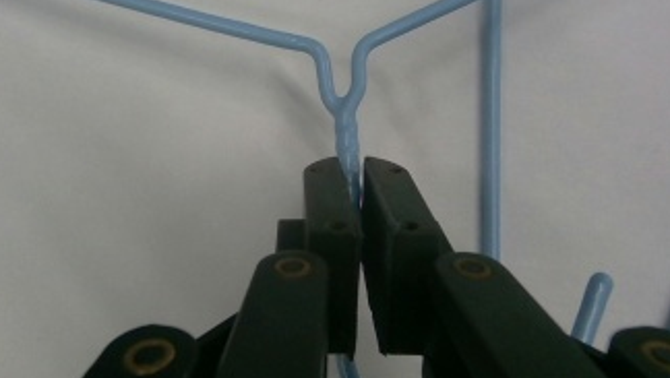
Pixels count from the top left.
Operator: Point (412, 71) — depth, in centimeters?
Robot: Around 14.7 cm
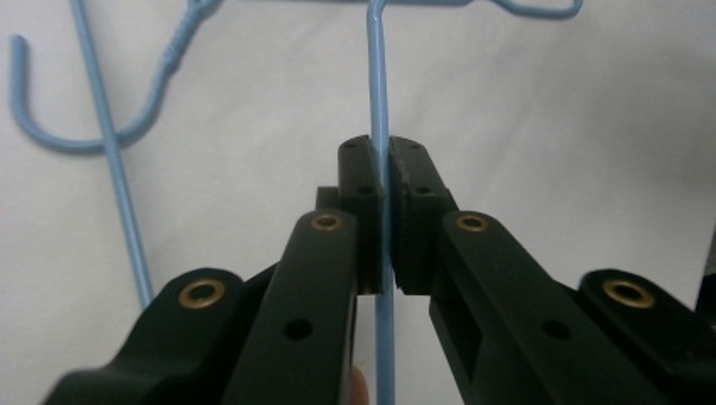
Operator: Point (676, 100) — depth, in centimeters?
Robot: Around 22.2 cm
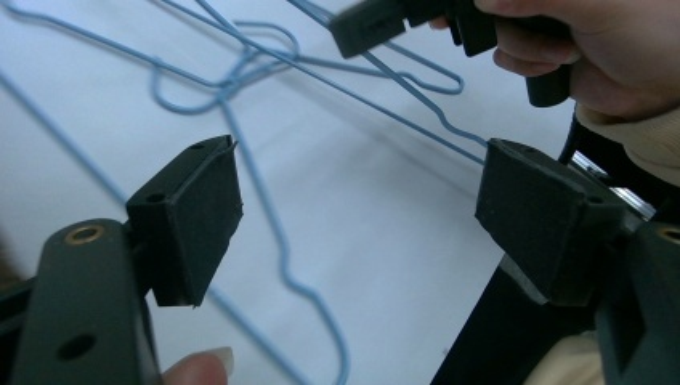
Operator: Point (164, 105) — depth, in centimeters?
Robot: Around 24.6 cm
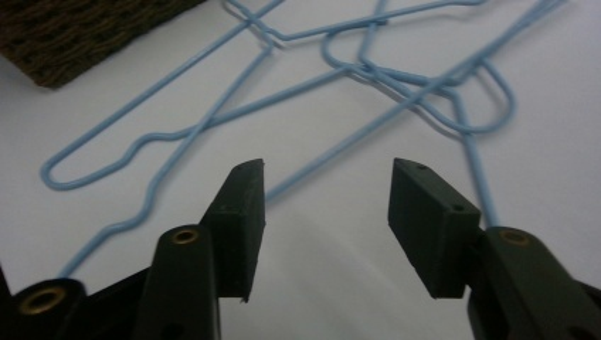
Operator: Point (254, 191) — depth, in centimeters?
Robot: Around 8.4 cm
